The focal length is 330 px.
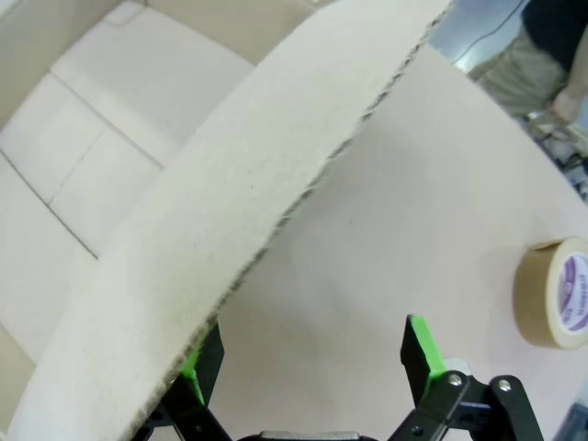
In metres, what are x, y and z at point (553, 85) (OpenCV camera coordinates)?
(0.672, -0.371, 0.618)

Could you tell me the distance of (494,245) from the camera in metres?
0.28

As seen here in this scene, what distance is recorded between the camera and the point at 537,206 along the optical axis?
29.7 cm

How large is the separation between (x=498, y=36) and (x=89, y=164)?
83.88 inches

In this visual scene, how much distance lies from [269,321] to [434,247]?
153 mm

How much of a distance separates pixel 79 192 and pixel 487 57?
1906mm

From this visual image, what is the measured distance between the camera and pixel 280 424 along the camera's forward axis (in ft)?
0.78

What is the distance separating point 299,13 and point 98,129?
0.20 meters

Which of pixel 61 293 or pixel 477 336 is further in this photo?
pixel 477 336

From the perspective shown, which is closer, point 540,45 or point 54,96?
point 54,96

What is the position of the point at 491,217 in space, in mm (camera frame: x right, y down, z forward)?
(192, -11, 287)

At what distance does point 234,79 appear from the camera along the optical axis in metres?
0.28

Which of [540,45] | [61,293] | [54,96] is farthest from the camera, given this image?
[540,45]

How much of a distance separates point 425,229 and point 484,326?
11.2 cm

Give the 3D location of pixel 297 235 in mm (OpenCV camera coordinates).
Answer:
(2, 5, 263)

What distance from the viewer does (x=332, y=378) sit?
0.25 meters

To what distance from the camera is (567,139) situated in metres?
0.81

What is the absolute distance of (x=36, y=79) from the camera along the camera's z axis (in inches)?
9.82

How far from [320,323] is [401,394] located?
3.84 inches

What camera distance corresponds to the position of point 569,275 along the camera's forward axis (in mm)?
280

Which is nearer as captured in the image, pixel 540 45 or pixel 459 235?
pixel 459 235

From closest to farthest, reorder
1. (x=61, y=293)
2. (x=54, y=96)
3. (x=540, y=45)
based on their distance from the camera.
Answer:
(x=61, y=293)
(x=54, y=96)
(x=540, y=45)

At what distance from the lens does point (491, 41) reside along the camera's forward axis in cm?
144.6
